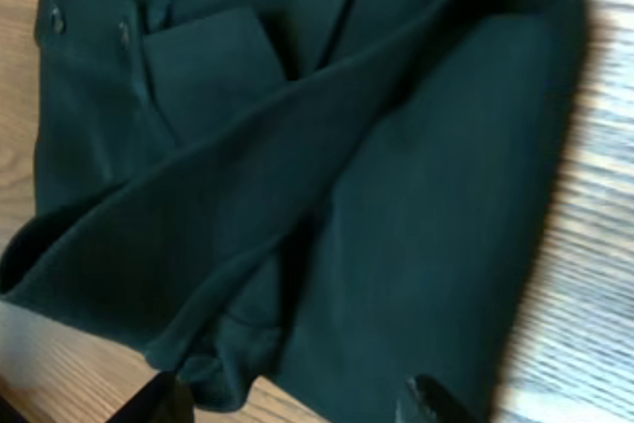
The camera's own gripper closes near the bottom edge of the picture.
Suppose you drive the end effector forward by 17 centimetres. Would you still come up short of the dark fabric at (x=210, y=231)? Answer yes or no.
no

Is the dark fabric at (x=210, y=231) leftward or rightward of the gripper?
From what I can see, left.

